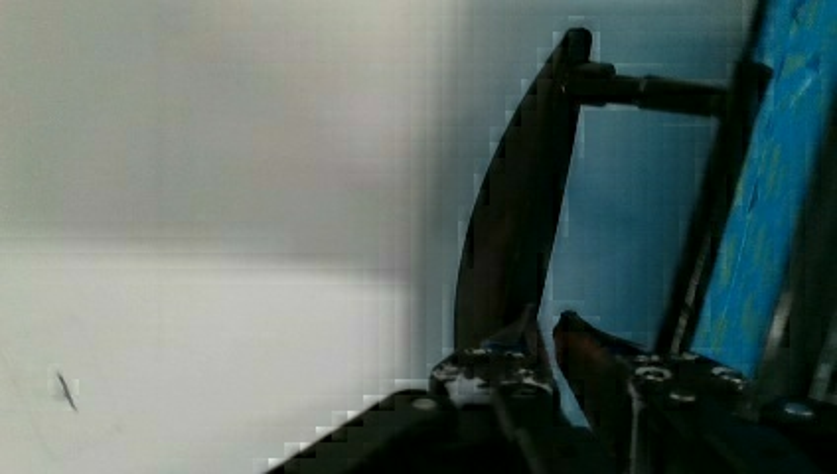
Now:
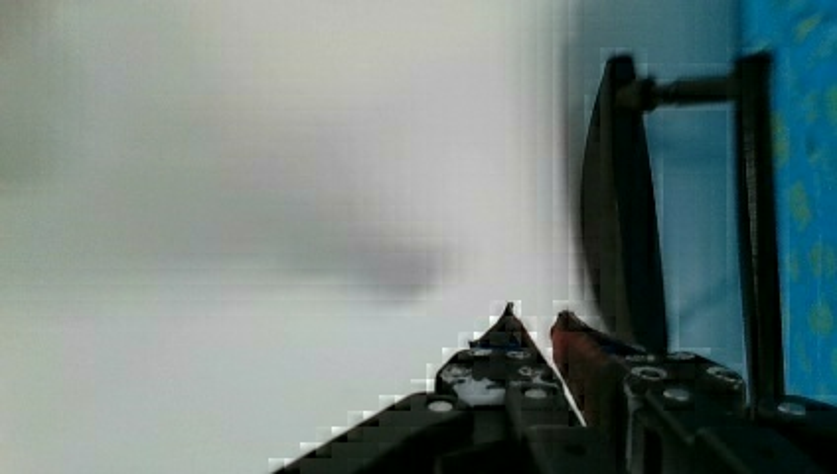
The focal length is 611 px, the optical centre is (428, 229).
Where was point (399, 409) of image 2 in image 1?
on the gripper
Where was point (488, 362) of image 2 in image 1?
on the gripper
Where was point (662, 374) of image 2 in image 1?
on the gripper
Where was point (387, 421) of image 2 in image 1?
on the gripper
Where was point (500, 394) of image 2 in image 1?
on the gripper
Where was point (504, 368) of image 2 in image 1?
on the gripper
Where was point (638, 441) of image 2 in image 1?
on the gripper
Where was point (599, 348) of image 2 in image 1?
on the gripper
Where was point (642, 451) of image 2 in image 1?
on the gripper
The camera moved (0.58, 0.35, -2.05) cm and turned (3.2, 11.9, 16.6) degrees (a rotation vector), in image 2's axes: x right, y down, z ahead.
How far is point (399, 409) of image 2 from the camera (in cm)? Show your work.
Match in image 1: it moves with the camera, so can't triangulate
Estimated depth ≈ 10.5 cm
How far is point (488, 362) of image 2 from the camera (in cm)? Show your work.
Match in image 1: it moves with the camera, so can't triangulate
Estimated depth ≈ 13.0 cm
